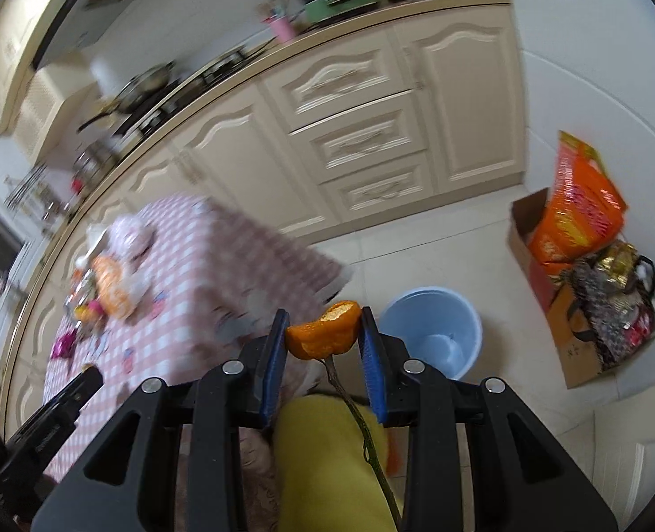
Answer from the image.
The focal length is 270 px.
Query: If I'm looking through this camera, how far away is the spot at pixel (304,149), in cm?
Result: 84.1 cm
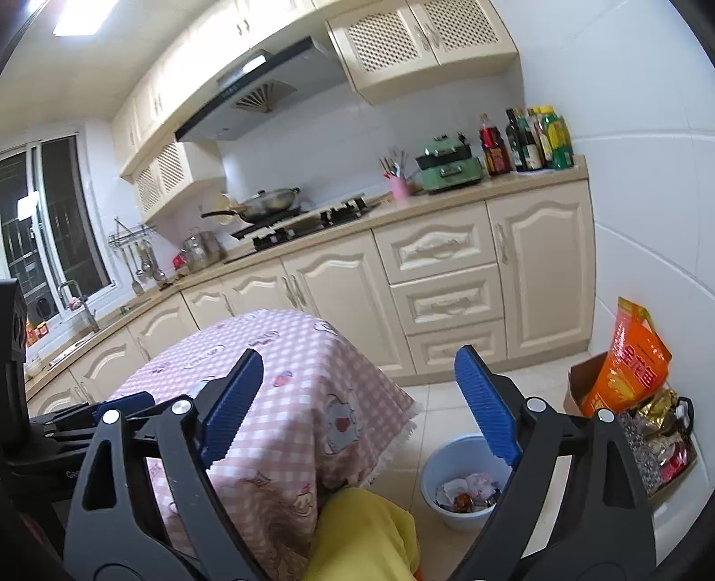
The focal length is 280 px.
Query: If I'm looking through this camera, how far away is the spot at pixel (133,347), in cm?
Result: 101.7 cm
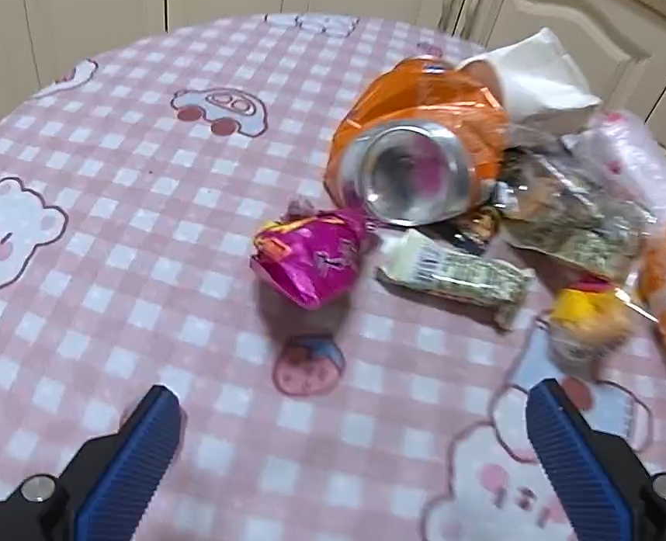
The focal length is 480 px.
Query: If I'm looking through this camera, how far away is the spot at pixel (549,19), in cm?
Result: 69.9 cm
